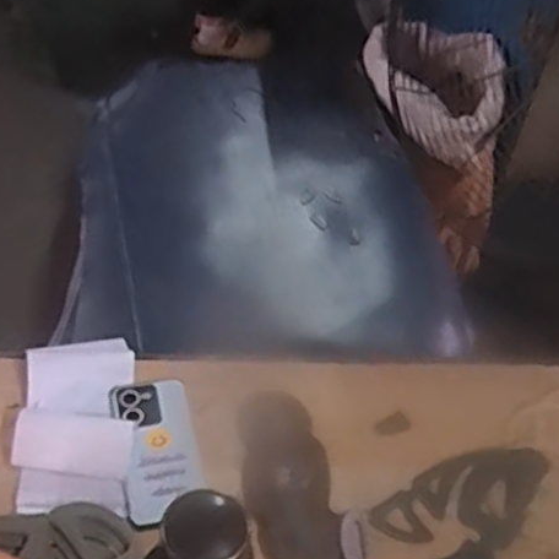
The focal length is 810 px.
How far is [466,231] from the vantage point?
1958 mm

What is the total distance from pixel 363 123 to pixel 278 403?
936mm

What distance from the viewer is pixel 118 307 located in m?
1.252

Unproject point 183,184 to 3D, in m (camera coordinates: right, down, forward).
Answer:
(-0.173, -0.171, 1.456)

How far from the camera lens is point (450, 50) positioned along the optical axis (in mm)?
1889

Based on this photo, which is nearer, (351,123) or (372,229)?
(372,229)

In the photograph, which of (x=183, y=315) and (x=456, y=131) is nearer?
(x=183, y=315)

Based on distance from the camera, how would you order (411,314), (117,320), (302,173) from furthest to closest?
(302,173) > (411,314) > (117,320)

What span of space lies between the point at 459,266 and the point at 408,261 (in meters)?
0.602

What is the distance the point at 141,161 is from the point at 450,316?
627 mm

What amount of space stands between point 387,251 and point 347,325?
0.207 meters

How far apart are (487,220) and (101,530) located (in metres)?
1.546

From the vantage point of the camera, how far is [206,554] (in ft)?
1.785

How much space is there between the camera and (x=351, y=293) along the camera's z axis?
4.317 ft

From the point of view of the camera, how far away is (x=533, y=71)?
1.720 metres

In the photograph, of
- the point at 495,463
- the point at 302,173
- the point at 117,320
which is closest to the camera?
the point at 495,463

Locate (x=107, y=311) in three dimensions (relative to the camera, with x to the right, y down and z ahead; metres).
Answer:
(-0.267, 0.050, 1.249)

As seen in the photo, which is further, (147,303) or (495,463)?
(147,303)

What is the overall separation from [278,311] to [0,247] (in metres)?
0.691

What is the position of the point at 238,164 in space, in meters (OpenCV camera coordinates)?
(-0.077, -0.215, 1.523)

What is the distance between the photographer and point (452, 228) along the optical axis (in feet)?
6.367

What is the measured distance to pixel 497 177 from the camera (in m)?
1.886

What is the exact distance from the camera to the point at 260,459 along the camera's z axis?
0.836 m
